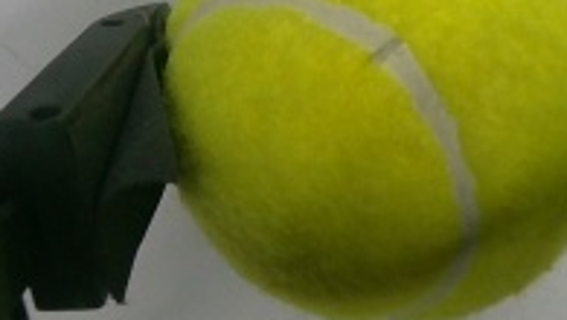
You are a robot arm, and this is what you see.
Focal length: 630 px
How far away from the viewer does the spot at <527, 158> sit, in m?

Looks like 0.063 m.

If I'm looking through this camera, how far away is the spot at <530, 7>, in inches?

Around 2.4 in.

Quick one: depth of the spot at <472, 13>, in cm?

The spot at <472, 13> sits about 5.9 cm away.

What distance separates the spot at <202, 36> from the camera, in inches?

The spot at <202, 36> sits about 2.7 in away.

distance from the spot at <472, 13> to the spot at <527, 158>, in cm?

~1.6 cm

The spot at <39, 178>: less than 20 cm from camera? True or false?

True.

